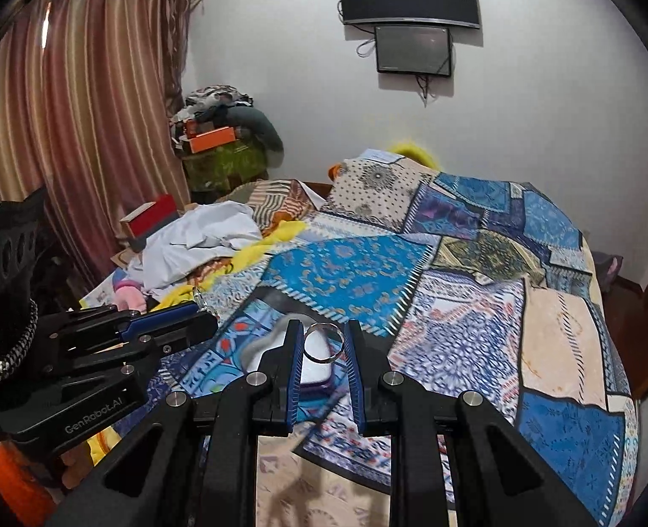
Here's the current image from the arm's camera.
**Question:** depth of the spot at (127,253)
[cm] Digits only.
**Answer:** 104.6

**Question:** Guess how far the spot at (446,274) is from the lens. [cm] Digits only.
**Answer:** 36.7

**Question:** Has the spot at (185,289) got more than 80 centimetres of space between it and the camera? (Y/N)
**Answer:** N

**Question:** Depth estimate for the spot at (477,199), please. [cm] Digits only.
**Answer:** 67.3

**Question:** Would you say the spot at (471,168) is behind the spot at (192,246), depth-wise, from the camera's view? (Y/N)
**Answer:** Y

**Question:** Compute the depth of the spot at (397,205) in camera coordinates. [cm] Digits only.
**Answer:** 63.7

